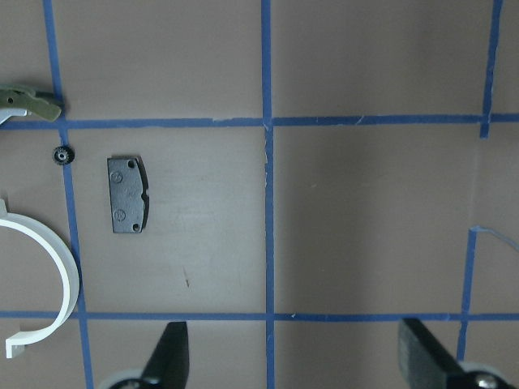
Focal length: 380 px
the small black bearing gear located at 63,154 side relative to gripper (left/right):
left
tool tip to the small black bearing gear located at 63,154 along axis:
11.1 inches
